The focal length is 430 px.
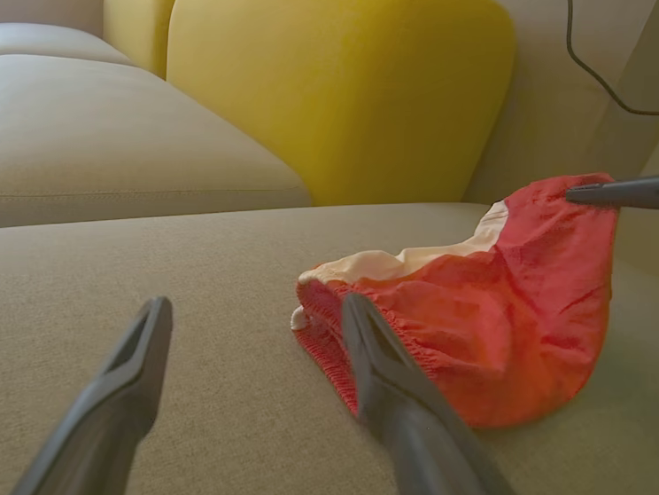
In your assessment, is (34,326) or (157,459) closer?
(157,459)

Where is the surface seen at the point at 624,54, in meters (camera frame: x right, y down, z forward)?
(0.447, -0.293, 0.739)

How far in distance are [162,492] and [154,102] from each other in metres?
0.973

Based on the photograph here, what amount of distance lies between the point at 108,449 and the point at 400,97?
755 mm

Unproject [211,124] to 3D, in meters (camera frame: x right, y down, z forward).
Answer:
(-0.250, -0.262, 0.907)

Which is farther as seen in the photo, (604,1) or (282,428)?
(604,1)

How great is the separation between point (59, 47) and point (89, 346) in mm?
1743

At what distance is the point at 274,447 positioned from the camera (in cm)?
21.9

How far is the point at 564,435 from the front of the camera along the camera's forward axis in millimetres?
296

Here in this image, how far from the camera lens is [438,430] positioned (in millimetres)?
72

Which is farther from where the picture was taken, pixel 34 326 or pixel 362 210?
pixel 362 210

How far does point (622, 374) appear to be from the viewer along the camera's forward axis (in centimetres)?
37.6

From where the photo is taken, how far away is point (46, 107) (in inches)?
29.56

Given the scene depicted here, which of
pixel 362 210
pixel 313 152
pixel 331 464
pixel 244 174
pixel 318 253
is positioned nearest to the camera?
pixel 331 464

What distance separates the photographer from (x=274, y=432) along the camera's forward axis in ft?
0.741

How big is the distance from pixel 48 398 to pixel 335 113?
684 mm

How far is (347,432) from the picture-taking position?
0.241m

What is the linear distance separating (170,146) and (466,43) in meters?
0.508

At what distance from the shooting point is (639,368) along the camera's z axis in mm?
391

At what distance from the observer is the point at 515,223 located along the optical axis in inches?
15.92

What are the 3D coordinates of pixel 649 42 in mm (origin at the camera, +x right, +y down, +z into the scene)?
(484, -312, 739)

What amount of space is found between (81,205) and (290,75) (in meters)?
0.517

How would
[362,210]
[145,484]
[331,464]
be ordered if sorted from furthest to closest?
[362,210], [331,464], [145,484]
